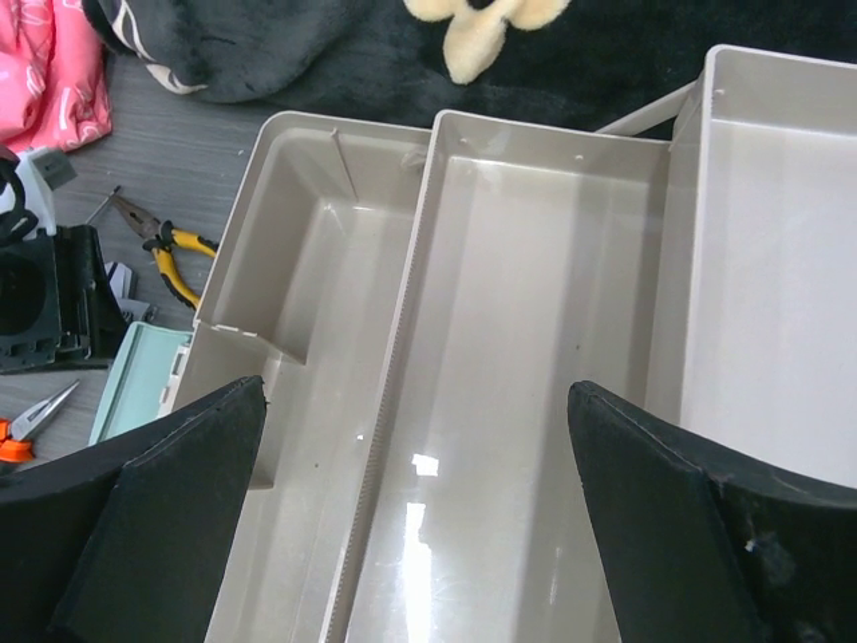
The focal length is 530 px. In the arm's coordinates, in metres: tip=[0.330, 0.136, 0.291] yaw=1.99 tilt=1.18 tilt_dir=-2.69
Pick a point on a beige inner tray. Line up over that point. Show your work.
Beige inner tray: pixel (528, 294)
Going straight down, the gripper lands at: (438, 440)
Offset right in the image ~ 0.054 m
Offset up in the image ~ 0.083 m
Image right, in the arm's axes = (cos(yaw), sin(yaw)) = (cos(1.99), sin(1.99)) = (-0.407, 0.913)
Image up, in the arm's axes = (-sin(yaw), cos(yaw)) = (-0.913, -0.407)
Move = offset right * image right + offset up * image up = 0.054 * (-0.407, 0.913) + 0.083 * (-0.913, -0.407) = (-0.098, 0.016) m
Target = tip + move = (0.330, 0.136) + (-0.098, 0.016) = (0.232, 0.152) m
Distance to move = sqrt((-0.098)**2 + 0.016**2) = 0.099 m
Already lined up (within 0.02 m)? 0.099 >= 0.02, so no
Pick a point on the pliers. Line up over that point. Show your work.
Pliers: pixel (162, 237)
Going straight down, the gripper lands at: (438, 440)
Offset right in the image ~ -0.249 m
Offset up in the image ~ 0.190 m
Image right, in the arm's axes = (cos(yaw), sin(yaw)) = (cos(1.99), sin(1.99)) = (-0.407, 0.913)
Image up, in the arm's axes = (-sin(yaw), cos(yaw)) = (-0.913, -0.407)
Move = offset right * image right + offset up * image up = -0.249 * (-0.407, 0.913) + 0.190 * (-0.913, -0.407) = (-0.072, -0.305) m
Target = tip + move = (0.330, 0.136) + (-0.072, -0.305) = (0.258, -0.169) m
Distance to move = sqrt((-0.072)**2 + (-0.305)**2) = 0.313 m
Already lined up (within 0.02 m)? 0.313 >= 0.02, so no
